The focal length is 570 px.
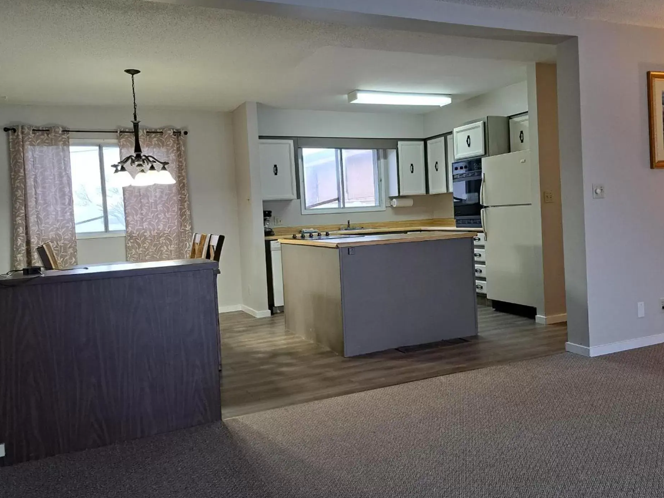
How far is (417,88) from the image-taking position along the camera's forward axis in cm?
625

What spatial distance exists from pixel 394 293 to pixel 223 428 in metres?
1.98

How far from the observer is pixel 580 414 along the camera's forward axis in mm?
2928

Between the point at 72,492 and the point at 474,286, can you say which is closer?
the point at 72,492

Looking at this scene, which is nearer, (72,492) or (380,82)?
(72,492)

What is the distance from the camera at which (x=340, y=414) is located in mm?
3193

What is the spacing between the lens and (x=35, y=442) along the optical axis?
9.45 feet

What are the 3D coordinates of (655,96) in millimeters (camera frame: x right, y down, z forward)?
(2414, -1135, 4109)

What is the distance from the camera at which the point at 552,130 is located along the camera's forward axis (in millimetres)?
5274

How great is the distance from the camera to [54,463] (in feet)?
9.22

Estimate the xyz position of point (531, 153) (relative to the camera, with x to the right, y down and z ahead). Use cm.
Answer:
(188, -90, 527)

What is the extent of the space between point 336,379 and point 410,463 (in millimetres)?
1437

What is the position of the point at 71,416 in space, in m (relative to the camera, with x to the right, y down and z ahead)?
(-1.30, 0.84, 2.94)

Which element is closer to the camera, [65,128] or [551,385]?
[551,385]

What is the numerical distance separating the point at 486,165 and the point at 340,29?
2.61 metres

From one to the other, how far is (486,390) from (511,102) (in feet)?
13.0

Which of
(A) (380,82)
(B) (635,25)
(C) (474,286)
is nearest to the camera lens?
(B) (635,25)

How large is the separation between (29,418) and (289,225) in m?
4.83

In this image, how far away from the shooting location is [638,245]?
4.12m

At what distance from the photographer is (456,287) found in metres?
4.86

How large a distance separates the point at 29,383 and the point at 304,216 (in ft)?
16.2

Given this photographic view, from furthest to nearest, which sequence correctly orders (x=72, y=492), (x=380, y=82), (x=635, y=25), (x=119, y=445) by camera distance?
1. (x=380, y=82)
2. (x=635, y=25)
3. (x=119, y=445)
4. (x=72, y=492)

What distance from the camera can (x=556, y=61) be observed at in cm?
443
